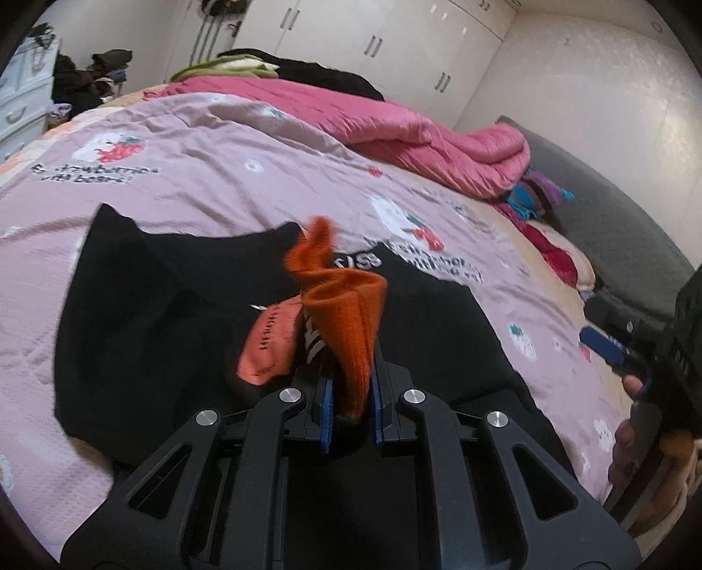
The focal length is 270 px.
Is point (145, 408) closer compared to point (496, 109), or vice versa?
point (145, 408)

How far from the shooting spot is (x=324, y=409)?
0.071 m

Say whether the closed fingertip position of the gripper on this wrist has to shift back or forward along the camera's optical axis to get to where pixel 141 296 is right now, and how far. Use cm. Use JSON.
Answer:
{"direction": "forward", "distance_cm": 2.8}

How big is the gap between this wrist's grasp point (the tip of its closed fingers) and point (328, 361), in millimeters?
41

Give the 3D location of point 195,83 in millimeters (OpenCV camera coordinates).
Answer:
(-495, -621, 583)

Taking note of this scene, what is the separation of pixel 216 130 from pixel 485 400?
2.048ft

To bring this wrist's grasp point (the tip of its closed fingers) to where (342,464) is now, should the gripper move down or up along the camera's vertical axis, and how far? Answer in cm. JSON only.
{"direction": "down", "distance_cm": 9.0}

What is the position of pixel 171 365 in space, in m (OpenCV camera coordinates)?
(-0.108, 0.052, 0.131)

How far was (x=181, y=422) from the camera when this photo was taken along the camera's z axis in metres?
0.117

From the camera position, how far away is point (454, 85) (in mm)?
2122

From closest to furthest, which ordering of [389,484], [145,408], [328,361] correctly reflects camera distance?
1. [328,361]
2. [145,408]
3. [389,484]

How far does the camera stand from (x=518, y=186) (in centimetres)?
122.7

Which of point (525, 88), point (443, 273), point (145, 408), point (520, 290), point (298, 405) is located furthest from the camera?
point (525, 88)

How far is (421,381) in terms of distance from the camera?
22.6 centimetres

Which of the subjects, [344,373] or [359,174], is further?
[359,174]

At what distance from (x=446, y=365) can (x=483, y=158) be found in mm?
1346

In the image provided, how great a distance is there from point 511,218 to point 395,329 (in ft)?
4.059

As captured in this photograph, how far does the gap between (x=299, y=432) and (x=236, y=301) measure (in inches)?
6.30

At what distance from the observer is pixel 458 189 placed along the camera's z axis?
1.034 meters

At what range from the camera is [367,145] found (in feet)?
2.677

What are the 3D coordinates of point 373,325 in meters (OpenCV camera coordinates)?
(0.007, 0.015, 0.086)

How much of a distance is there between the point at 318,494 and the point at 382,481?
0.048m

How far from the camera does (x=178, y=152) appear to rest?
1.125 feet

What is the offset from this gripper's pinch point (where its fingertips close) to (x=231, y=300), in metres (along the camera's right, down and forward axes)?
(-0.094, -0.018, 0.068)

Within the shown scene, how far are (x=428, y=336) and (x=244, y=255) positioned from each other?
8.14 inches

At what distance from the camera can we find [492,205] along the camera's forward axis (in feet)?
4.044

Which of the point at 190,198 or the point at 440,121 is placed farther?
the point at 440,121
